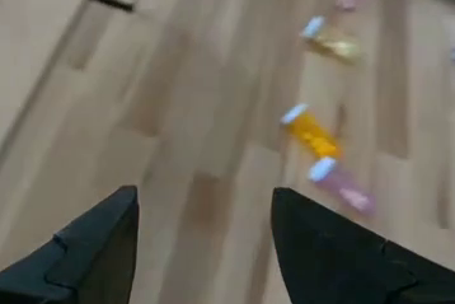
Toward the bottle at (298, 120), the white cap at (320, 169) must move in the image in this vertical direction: up.
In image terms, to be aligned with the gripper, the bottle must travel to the left.
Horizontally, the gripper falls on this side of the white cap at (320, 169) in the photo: left
